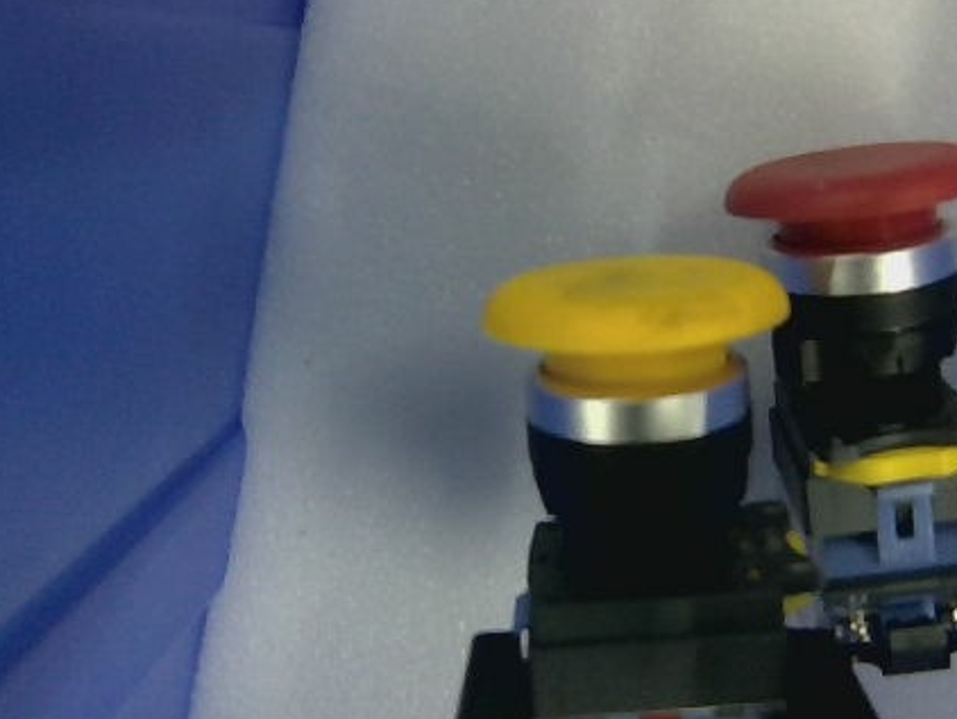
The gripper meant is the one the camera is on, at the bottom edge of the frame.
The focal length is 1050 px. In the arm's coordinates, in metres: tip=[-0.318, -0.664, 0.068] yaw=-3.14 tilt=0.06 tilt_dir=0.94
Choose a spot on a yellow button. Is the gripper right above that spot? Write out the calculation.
Yellow button: pixel (627, 325)
Going straight down, the gripper lands at: (651, 692)
Offset right in the image ≈ -0.003 m
Offset up in the image ≈ 0.060 m
Image right, in the arm's axes = (cos(yaw), sin(yaw)) = (cos(-3.14), sin(-3.14)) = (-1.000, -0.002)
Image up, in the arm's axes = (-sin(yaw), cos(yaw)) = (0.002, -1.000)
Move = offset right × image right + offset up × image up = -0.003 × (-1.000, -0.002) + 0.060 × (0.002, -1.000) = (0.003, -0.060) m
Target = tip + move = (-0.318, -0.664) + (0.003, -0.060) = (-0.315, -0.724) m
Distance to move = √(0.003² + (-0.060)²) = 0.060 m
Lined up (within 0.02 m)? 0.060 ≥ 0.02, so no
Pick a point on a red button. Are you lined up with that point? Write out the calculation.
Red button: pixel (869, 198)
Going straight down, the gripper lands at: (651, 692)
Offset right in the image ≈ 0.031 m
Offset up in the image ≈ 0.074 m
Image right, in the arm's axes = (cos(yaw), sin(yaw)) = (cos(-3.14), sin(-3.14)) = (-1.000, -0.002)
Image up, in the arm's axes = (-sin(yaw), cos(yaw)) = (0.002, -1.000)
Move = offset right × image right + offset up × image up = 0.031 × (-1.000, -0.002) + 0.074 × (0.002, -1.000) = (-0.031, -0.074) m
Target = tip + move = (-0.318, -0.664) + (-0.031, -0.074) = (-0.349, -0.738) m
Distance to move = √((-0.031)² + (-0.074)²) = 0.080 m
Lined up (within 0.02 m)? 0.080 ≥ 0.02, so no
